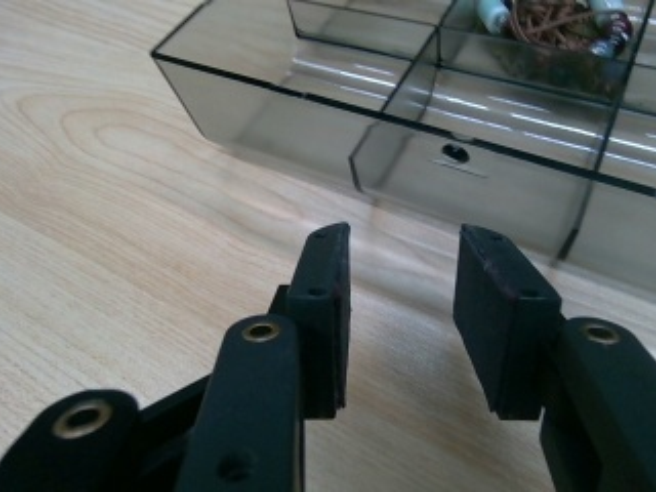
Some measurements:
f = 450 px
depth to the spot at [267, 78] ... 18.1 centimeters
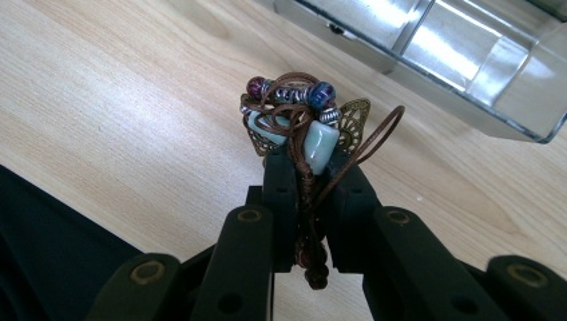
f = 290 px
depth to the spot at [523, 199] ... 15.9 centimeters
